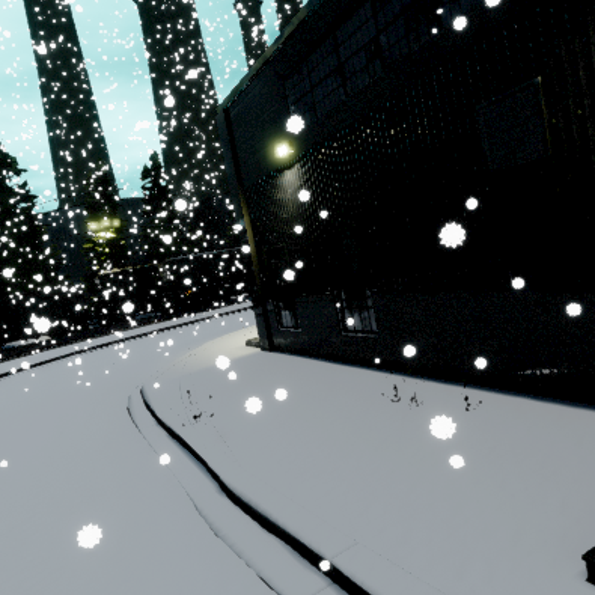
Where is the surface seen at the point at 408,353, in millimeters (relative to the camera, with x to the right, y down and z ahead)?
(1597, 804, 7011)

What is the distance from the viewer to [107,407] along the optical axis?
1289 cm

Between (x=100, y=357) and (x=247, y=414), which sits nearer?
(x=247, y=414)

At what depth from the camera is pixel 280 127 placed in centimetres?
1234

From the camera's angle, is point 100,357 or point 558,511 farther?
point 100,357

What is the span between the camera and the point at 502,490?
490 cm

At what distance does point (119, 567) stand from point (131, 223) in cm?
5222

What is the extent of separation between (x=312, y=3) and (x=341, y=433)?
855 centimetres

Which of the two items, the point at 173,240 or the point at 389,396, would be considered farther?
the point at 173,240

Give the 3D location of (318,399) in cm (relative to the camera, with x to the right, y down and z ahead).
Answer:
(39, 194, 916)

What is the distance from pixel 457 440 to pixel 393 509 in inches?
70.9

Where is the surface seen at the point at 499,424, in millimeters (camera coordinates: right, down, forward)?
(2693, 1695, 6550)

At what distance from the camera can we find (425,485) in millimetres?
5254

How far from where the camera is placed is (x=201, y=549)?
17.3ft

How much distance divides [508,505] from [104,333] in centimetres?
3683

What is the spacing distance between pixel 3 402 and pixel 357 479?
1551 cm

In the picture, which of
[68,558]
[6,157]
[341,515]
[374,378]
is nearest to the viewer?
[341,515]

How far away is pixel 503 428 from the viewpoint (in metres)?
6.38

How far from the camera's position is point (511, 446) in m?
5.84

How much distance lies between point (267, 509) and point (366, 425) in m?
2.57

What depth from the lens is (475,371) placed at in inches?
327

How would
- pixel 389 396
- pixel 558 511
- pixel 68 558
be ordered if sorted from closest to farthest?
1. pixel 558 511
2. pixel 68 558
3. pixel 389 396

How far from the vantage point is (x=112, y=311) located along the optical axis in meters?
41.7
